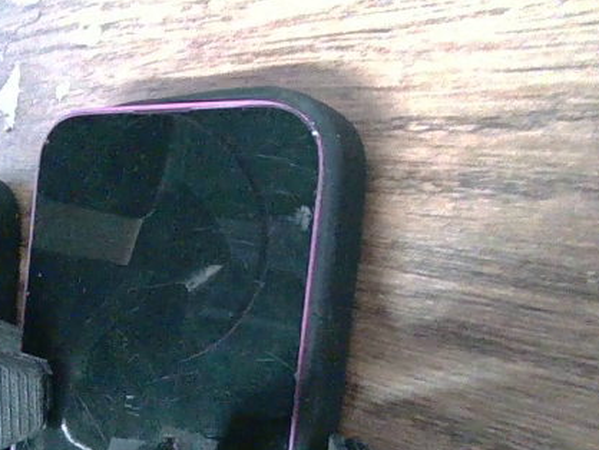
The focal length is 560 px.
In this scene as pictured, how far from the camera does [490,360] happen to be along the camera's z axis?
0.277 ft

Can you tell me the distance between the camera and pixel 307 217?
90 millimetres

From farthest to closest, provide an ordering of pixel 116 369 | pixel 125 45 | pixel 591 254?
pixel 125 45 > pixel 116 369 > pixel 591 254

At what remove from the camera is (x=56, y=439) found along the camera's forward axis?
0.116m

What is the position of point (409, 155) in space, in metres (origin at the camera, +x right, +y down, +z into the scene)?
(0.018, -0.011, 0.095)

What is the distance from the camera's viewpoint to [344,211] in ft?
0.300

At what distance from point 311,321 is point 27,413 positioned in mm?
68

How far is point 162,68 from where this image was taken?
0.131 metres

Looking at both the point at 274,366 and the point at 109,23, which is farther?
the point at 109,23

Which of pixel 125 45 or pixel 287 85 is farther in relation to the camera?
pixel 125 45

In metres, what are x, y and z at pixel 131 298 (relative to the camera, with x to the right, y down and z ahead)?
(-0.034, 0.015, 0.108)

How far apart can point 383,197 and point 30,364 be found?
0.081 meters

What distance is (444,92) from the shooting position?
9.3cm

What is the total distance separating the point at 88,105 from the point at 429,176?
9.7 centimetres

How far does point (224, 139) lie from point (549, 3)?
54 mm

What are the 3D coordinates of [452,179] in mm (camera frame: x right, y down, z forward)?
(24, -7, 91)

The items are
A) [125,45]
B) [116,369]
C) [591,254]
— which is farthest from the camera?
[125,45]

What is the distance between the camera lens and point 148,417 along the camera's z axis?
0.103 m

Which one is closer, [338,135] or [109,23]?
[338,135]

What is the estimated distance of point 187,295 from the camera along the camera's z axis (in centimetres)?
10.1

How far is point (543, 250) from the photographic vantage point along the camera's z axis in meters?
0.082

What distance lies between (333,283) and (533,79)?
4.2 cm

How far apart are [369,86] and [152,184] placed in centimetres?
4.4
